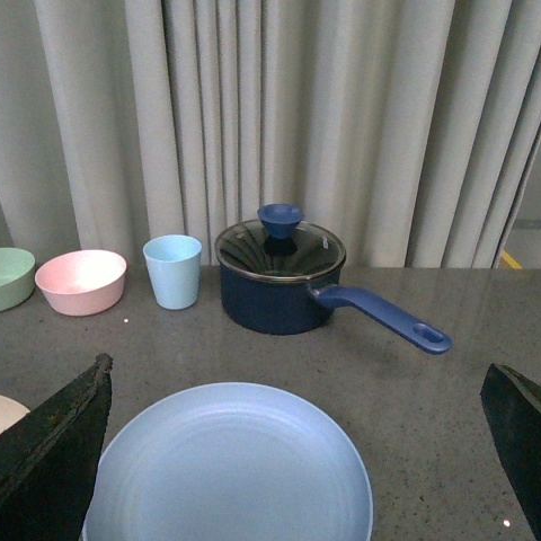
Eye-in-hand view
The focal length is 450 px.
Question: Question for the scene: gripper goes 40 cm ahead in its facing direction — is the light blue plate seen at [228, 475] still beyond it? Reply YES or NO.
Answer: NO

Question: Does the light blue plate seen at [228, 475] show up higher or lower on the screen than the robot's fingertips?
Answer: lower

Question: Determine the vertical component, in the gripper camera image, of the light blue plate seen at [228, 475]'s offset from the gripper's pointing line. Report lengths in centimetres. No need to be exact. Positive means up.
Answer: -28

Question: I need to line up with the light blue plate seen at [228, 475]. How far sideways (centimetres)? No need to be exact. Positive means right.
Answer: -3

